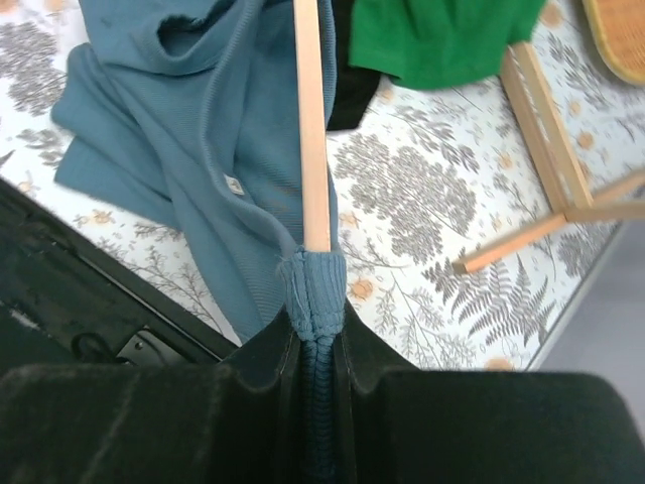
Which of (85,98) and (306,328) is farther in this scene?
(85,98)

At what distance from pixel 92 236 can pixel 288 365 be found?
1.040 ft

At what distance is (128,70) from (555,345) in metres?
0.478

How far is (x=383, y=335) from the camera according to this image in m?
0.383

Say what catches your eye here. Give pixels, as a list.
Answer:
- hanger (310, 121)

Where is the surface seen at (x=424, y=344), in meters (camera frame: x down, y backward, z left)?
(0.097, -0.392, -0.101)

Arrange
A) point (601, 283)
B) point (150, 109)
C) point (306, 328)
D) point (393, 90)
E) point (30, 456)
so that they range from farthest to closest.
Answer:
point (601, 283) > point (393, 90) > point (150, 109) > point (306, 328) > point (30, 456)

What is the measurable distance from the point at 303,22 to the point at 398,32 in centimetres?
29.1

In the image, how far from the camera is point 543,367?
42.1 cm

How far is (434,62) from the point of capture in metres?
0.376

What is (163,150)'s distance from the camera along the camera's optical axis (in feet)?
0.905

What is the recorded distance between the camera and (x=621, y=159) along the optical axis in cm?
44.4

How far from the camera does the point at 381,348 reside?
89 mm

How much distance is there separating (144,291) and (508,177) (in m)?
0.373

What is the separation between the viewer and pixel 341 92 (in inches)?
14.00

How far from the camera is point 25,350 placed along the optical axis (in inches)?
12.60

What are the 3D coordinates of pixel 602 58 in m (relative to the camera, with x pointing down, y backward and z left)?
(-0.210, -0.439, -0.313)

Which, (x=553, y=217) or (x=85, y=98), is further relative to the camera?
(x=553, y=217)
